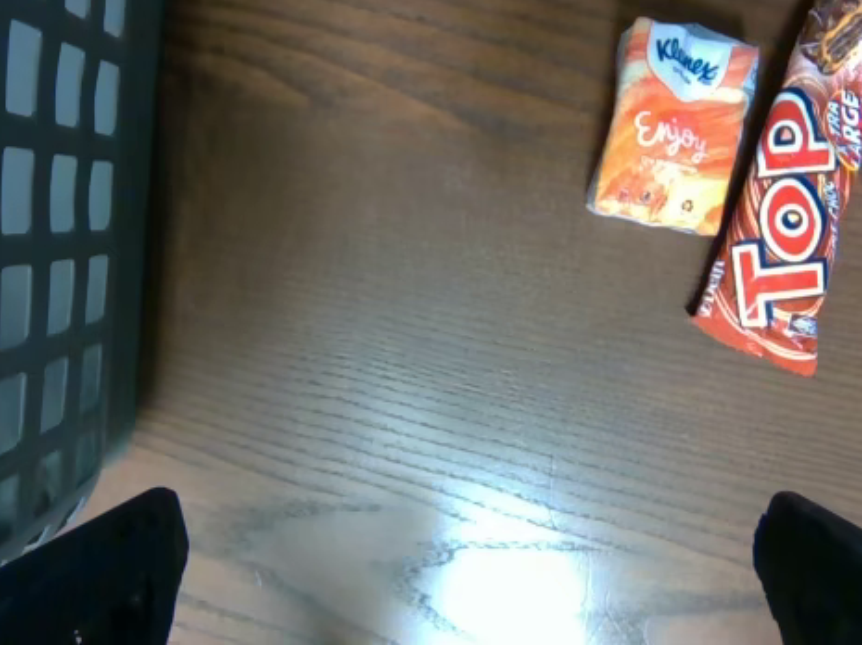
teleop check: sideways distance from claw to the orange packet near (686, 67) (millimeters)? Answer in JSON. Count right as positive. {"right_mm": 82}
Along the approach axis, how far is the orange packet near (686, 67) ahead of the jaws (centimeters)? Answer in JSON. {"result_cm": 17.0}
